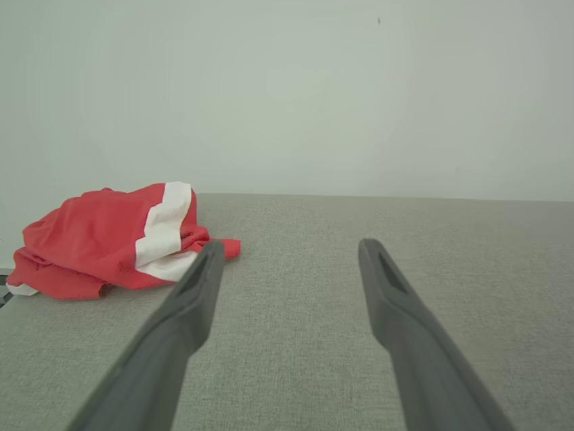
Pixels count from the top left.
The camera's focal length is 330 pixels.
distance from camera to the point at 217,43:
58 centimeters
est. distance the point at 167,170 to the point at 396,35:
48 centimeters
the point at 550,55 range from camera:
56 centimeters
